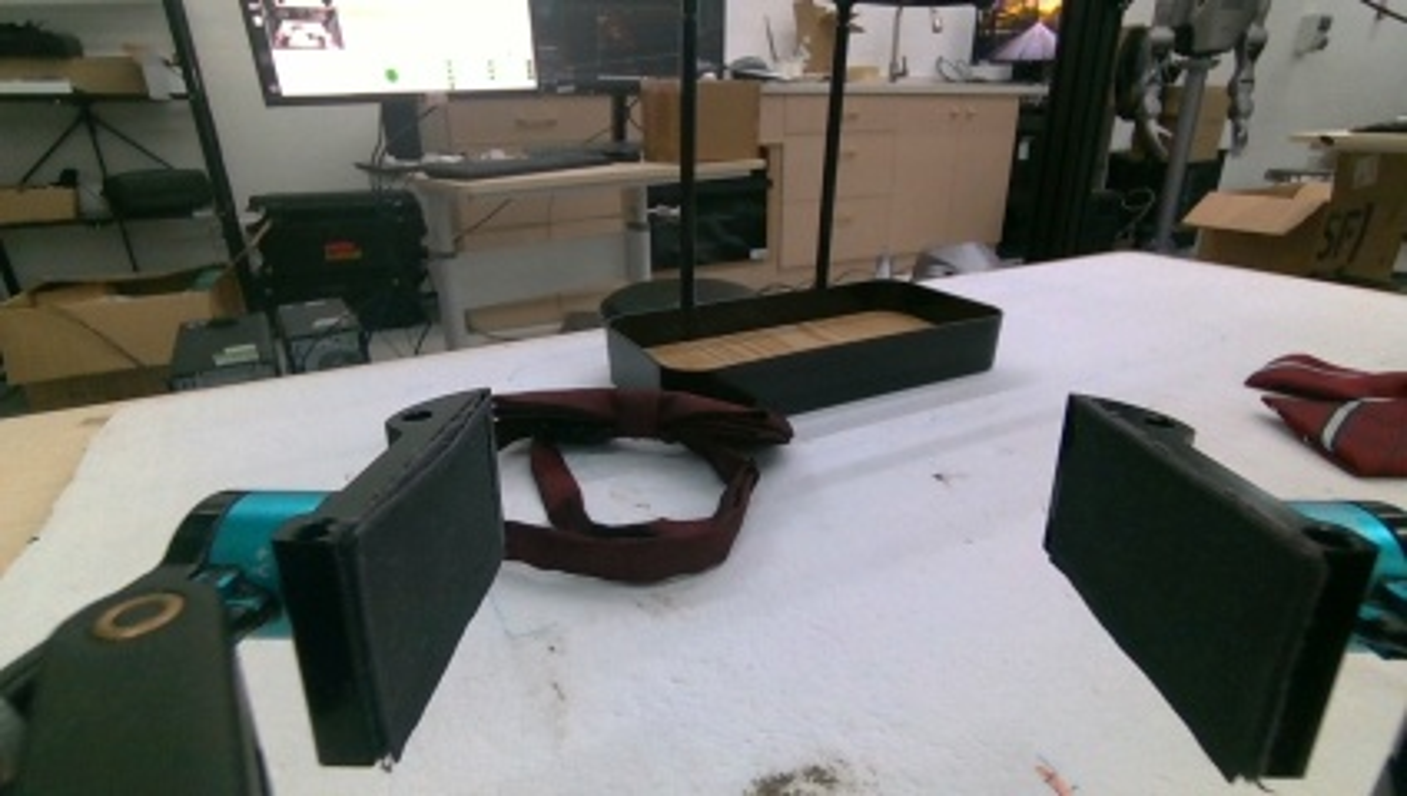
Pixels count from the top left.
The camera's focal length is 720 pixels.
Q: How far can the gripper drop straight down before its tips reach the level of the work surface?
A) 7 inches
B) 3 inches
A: B)
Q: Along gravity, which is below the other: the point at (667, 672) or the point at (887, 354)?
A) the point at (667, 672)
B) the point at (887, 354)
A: A)
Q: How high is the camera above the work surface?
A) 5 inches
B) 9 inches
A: A)
